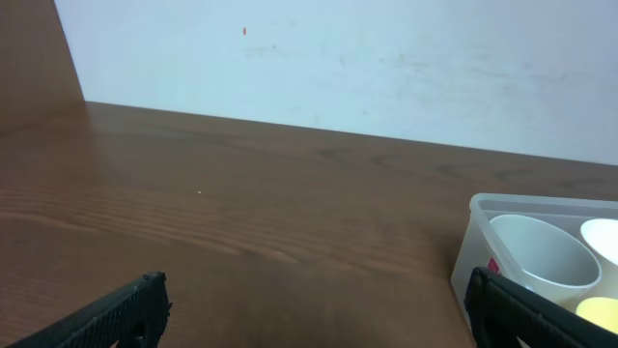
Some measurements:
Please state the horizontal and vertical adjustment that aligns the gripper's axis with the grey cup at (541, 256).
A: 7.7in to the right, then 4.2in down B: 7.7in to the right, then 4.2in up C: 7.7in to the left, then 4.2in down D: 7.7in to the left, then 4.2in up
A
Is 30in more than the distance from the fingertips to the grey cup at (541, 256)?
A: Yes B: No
A
